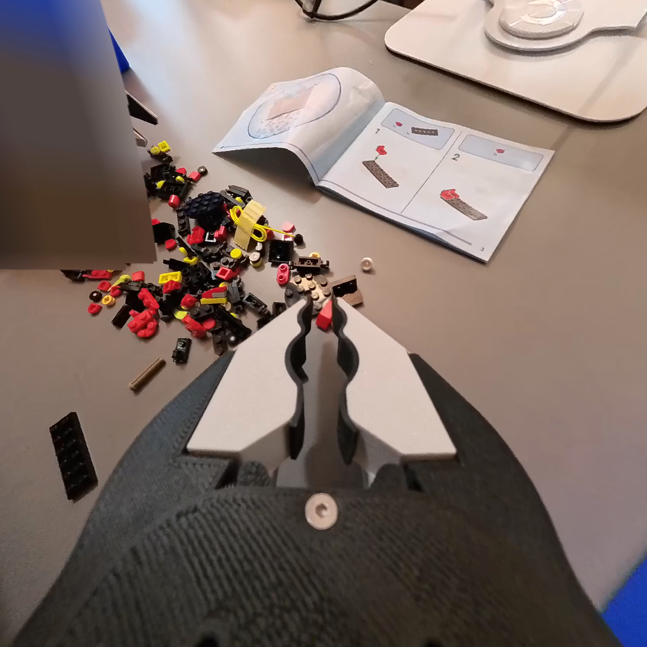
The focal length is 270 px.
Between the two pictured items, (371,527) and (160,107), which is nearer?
(371,527)

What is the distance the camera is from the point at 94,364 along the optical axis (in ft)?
0.612

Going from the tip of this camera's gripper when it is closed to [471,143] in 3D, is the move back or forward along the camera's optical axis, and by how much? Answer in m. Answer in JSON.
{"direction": "forward", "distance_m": 0.052}

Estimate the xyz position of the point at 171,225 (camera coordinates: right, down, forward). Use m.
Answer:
(-0.122, -0.079, 0.218)

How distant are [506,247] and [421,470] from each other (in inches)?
6.57

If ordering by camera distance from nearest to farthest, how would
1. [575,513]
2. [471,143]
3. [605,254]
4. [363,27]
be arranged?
1. [575,513]
2. [605,254]
3. [471,143]
4. [363,27]

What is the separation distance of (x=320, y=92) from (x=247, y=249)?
0.462 feet

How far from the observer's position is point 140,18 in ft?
1.208

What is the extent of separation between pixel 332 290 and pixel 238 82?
0.878 feet

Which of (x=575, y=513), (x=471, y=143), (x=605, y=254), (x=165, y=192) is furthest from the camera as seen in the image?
(x=165, y=192)

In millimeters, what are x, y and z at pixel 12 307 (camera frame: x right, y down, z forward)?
(-248, -13, 217)

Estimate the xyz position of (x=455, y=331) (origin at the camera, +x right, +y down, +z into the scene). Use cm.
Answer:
(7.7, 0.5, 15.9)

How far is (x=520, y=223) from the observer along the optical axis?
0.579 feet

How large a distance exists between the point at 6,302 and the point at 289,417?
11.46 inches

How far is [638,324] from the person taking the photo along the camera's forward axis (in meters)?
0.145

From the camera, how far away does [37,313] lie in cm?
21.0

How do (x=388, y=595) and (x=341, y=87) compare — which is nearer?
(x=388, y=595)

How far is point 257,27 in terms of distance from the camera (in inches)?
12.35

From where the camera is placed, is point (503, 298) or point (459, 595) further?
point (503, 298)

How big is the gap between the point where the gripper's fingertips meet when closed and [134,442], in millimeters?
107

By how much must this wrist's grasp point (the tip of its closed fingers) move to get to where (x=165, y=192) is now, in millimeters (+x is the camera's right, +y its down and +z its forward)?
(-135, -98, 79)

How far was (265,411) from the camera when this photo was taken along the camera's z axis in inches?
2.88

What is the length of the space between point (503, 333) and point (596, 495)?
0.081 meters

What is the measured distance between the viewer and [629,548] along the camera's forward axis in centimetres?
11.5

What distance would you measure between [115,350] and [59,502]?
0.297ft

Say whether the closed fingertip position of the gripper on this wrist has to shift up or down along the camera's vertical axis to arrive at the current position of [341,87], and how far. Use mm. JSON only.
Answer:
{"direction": "up", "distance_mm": 173}

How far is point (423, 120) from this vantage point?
0.219 m
